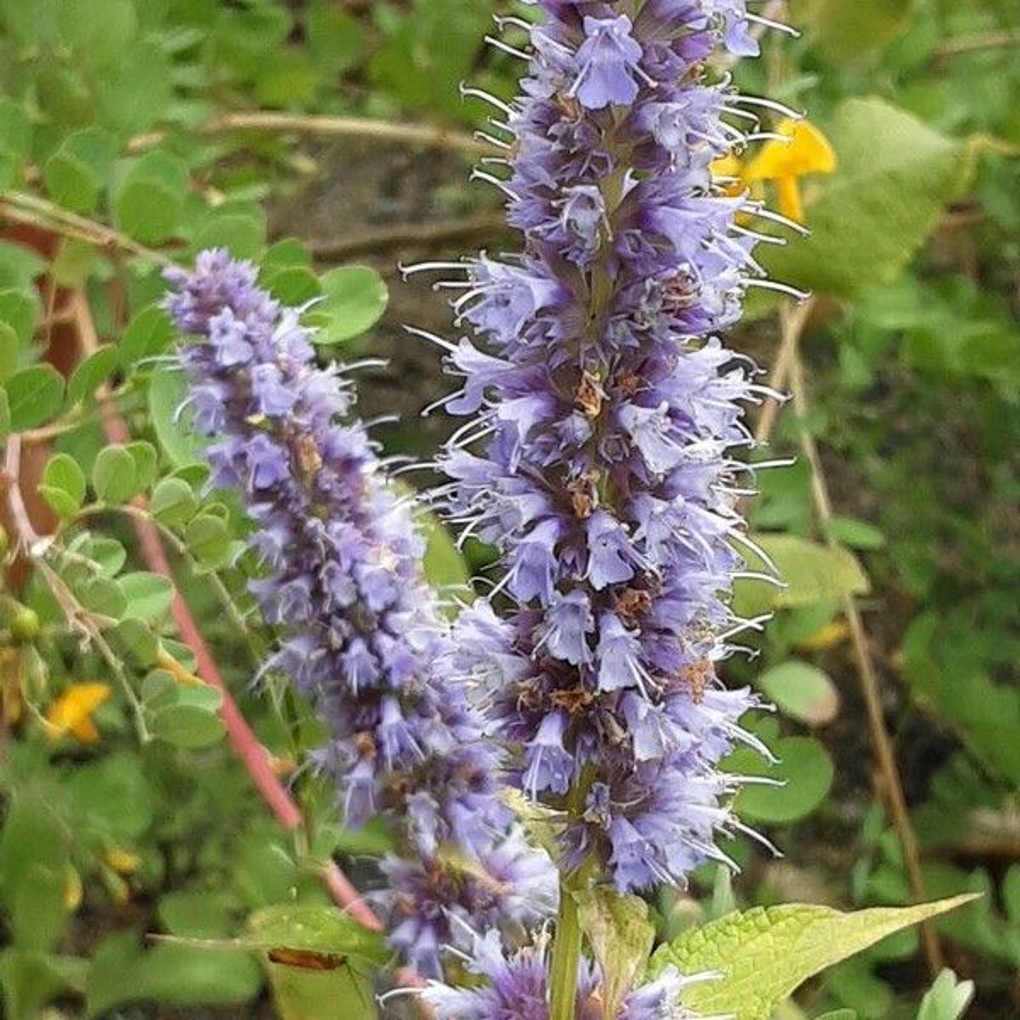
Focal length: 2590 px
Between the yellow flower located at <791, 164> and point <602, 330>, the greater distance from the camera belongs to the yellow flower located at <791, 164>.
The depth of the green leaf located at <872, 201> is 39cm.
From the lens, the thin twig located at <864, 677> is about 41cm away.
Seen from the camera, point <918, 43> lies at a depth of 46cm.
Seen from the camera, point <199, 702> lies at a depth of 32cm.
The distance from the camera to point <866, 198> is 39cm.
